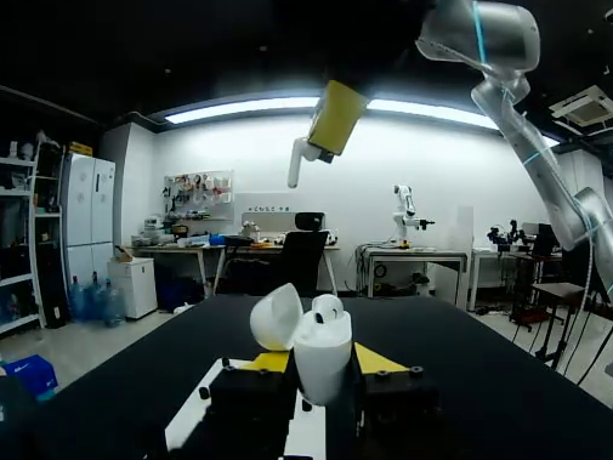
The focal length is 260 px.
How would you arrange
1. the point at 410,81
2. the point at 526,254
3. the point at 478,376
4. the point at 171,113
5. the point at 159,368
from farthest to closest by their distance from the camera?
1. the point at 171,113
2. the point at 410,81
3. the point at 526,254
4. the point at 159,368
5. the point at 478,376

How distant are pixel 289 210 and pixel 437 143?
2.216m

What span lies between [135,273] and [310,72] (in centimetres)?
305.7

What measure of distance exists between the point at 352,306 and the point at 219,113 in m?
3.164

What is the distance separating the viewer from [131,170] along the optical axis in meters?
2.977

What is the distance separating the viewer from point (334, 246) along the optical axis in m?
2.795

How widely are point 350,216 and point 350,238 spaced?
0.270 m

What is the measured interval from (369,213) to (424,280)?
42.32 inches

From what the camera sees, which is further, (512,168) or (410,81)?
(512,168)

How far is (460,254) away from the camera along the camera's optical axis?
214.4 centimetres

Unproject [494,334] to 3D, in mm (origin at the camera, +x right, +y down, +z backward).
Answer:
(371, 202, -375)

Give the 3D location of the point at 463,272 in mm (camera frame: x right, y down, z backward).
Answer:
(1530, 397, -2151)

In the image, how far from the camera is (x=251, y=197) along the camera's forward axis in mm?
3246

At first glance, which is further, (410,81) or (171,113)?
(171,113)

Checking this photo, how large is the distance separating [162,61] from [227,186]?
7.060 feet

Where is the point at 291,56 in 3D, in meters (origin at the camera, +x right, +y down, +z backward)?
(-0.235, -2.264, -2.776)

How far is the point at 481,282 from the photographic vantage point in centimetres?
294.0

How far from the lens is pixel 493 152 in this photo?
2.962 metres

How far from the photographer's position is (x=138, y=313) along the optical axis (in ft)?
7.174

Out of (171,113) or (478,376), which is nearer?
(478,376)

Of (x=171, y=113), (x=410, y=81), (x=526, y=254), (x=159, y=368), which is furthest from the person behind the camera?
(x=171, y=113)

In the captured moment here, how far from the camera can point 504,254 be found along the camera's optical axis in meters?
2.241

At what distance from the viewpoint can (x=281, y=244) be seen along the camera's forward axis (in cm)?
276.7
